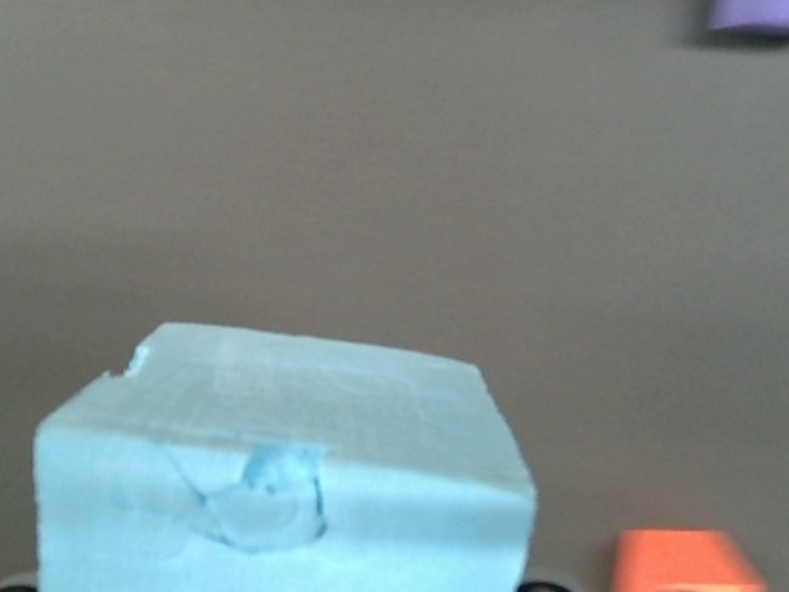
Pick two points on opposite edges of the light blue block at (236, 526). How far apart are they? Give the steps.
Physical span: about 5.7 cm
Edge pixels: (38, 526), (530, 526)
Span in the image = 530 - 38 = 492 px
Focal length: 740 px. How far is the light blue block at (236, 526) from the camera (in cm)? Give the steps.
Distance = focal length * physical span / span in the image = 740 * 5.7 / 492 = 8.6 cm
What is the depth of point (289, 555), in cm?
8.6
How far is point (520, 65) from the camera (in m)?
0.459
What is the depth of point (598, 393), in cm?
51.6
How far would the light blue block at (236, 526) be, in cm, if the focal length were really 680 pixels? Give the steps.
Distance = focal length * physical span / span in the image = 680 * 5.7 / 492 = 7.9 cm
